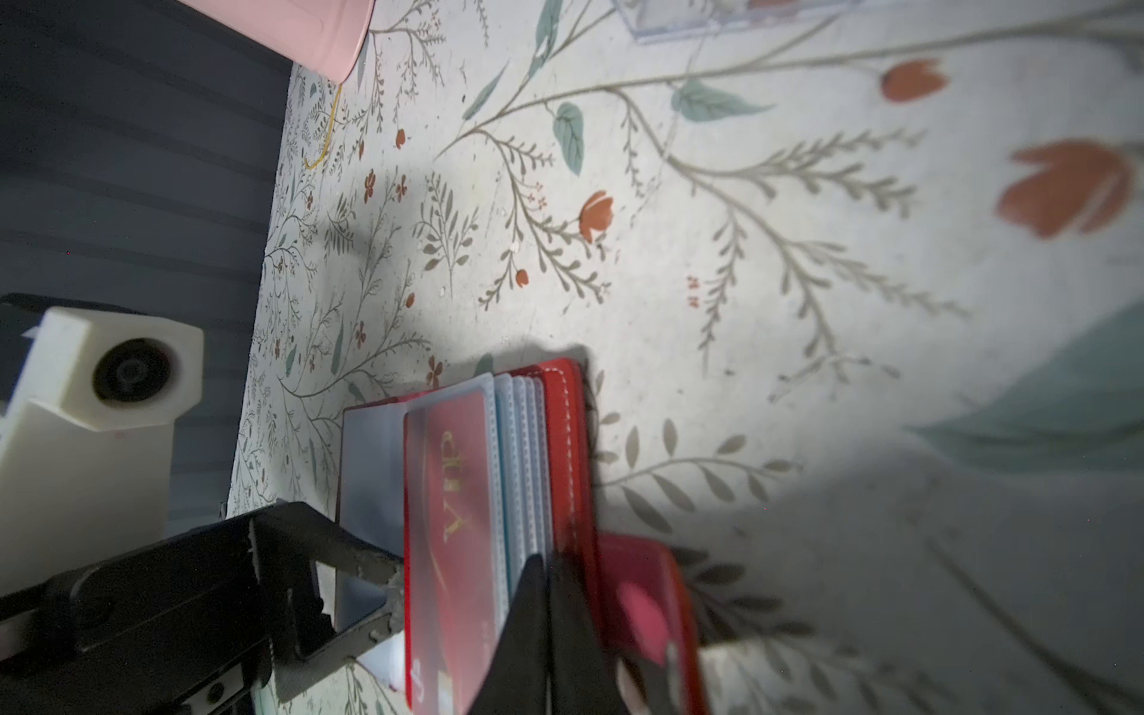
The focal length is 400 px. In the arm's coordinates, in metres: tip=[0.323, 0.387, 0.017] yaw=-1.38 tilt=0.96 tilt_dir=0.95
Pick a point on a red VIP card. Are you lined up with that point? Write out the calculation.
Red VIP card: pixel (454, 549)
Going straight down, the gripper lands at: (575, 572)
Error right in the image ≈ -0.023 m
Error up in the image ≈ 0.004 m
Image right, in the arm's axes = (cos(yaw), sin(yaw)) = (cos(-1.38), sin(-1.38)) = (0.190, -0.982)
Image up, in the arm's axes = (-sin(yaw), cos(yaw)) = (0.982, 0.190)
Move = error right * image right + error up * image up = -0.023 * (0.190, -0.982) + 0.004 * (0.982, 0.190) = (0.000, 0.023) m
Goal = tip + move = (0.323, 0.387) + (0.000, 0.023) = (0.323, 0.410) m
Length of the move = sqrt(0.000^2 + 0.023^2) = 0.023 m
Lined up (within 0.02 m)? 0.023 >= 0.02, so no
